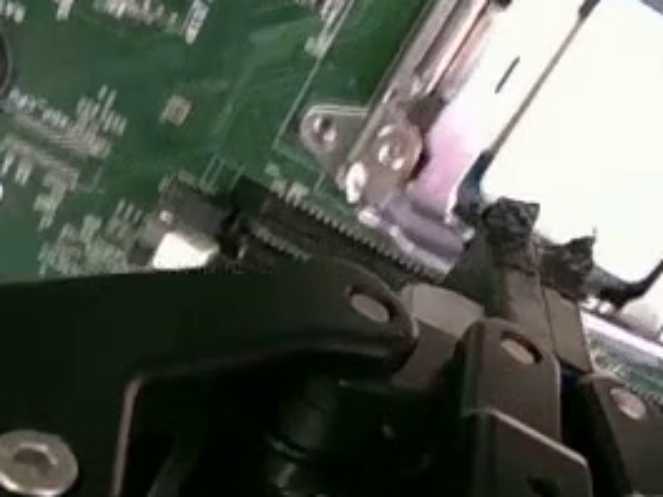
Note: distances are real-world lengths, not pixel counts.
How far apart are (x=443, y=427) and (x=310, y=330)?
0.018 metres

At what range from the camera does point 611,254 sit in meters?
0.185

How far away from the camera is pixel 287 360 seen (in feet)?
0.328

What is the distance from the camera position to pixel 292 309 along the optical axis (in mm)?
106

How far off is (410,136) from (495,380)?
0.082 m

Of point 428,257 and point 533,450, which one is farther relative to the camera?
point 428,257

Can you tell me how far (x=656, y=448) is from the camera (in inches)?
4.42

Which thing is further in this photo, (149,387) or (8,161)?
(8,161)

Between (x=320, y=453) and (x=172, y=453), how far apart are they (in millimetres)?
17

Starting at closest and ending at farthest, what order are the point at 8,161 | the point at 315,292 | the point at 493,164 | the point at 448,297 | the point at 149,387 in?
the point at 149,387 < the point at 315,292 < the point at 448,297 < the point at 493,164 < the point at 8,161

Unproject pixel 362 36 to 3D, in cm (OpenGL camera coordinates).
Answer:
(0.6, 3.7, -18.1)

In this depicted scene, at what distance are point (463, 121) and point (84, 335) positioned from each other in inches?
4.13

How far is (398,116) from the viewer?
0.181 metres

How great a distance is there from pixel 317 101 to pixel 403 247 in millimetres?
32

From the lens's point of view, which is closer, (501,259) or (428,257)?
(501,259)

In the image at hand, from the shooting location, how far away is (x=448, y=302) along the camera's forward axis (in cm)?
13.4

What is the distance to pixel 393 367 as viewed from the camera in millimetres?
110

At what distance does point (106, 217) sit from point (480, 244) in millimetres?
84

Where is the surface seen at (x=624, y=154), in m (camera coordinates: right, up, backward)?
(0.052, 0.017, -0.176)

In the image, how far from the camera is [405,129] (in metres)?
0.181

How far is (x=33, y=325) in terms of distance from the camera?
0.088 metres

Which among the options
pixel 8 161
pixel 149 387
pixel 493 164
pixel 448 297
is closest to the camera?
pixel 149 387

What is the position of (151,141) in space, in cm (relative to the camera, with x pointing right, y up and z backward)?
(-3.3, 2.0, -19.5)
